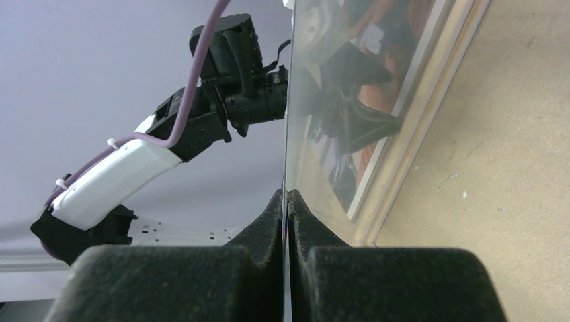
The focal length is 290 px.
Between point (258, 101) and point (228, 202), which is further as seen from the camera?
point (228, 202)

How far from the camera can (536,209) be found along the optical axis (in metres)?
0.217

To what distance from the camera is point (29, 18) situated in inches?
21.30

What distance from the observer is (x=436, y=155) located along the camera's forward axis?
0.312 meters

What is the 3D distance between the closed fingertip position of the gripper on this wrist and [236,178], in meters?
0.666

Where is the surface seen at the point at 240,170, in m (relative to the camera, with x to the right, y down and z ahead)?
(-0.136, 0.011, 0.790)

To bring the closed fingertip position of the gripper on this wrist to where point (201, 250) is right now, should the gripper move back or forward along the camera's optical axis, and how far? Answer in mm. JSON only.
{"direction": "back", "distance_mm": 115}

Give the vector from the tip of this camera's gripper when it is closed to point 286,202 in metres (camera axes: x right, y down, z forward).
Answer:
(0.000, 0.000, -0.027)

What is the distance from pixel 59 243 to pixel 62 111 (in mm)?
382

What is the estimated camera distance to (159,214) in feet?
2.602

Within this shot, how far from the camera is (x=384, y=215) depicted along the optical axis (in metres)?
0.391

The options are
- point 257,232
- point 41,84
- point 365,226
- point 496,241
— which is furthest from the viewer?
point 41,84

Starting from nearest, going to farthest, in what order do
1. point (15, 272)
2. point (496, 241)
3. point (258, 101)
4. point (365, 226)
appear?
point (496, 241) < point (258, 101) < point (365, 226) < point (15, 272)

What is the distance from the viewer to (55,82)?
0.595 meters

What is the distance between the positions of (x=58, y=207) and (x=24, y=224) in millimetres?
514

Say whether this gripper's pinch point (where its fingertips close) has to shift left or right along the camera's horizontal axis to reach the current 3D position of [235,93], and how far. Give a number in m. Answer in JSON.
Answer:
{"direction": "left", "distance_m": 0.059}

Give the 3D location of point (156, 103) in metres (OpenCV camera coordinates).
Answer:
(-0.306, -0.143, 0.663)

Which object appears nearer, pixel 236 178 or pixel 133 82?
pixel 133 82

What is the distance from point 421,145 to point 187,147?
269mm

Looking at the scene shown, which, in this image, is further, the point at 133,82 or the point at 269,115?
the point at 133,82

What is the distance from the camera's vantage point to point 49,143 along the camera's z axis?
0.642 m

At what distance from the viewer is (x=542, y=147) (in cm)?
21.6

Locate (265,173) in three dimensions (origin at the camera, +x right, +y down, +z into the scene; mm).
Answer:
(-70, 21, 814)

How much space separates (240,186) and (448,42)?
0.621 metres

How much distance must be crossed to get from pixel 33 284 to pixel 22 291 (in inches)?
1.73

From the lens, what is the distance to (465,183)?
0.907 feet

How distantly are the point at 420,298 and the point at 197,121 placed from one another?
316mm
